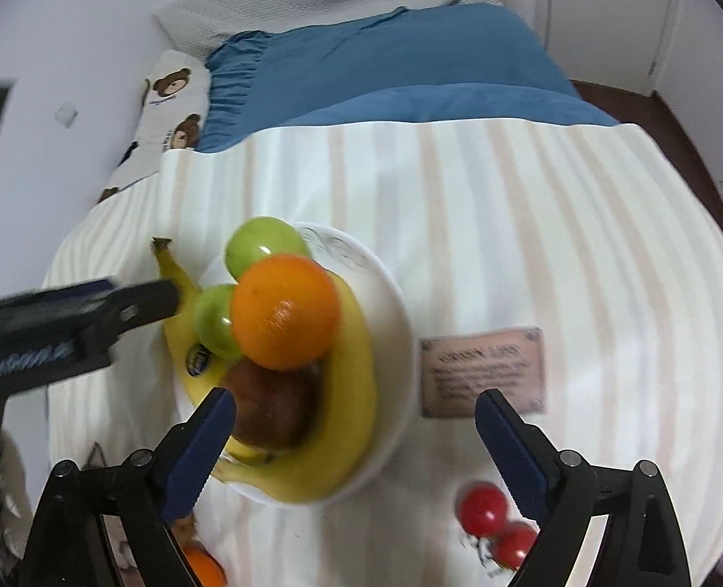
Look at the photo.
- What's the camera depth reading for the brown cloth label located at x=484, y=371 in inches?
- That's 6.4 in.
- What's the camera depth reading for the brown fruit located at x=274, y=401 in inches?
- That's 6.4 in.
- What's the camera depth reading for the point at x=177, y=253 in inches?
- That's 9.5 in.
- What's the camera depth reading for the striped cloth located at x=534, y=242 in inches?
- That's 7.1 in.
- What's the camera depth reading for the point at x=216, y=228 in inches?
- That's 10.3 in.
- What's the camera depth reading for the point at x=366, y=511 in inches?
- That's 6.4 in.
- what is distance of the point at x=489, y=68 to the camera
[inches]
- 25.9 in.
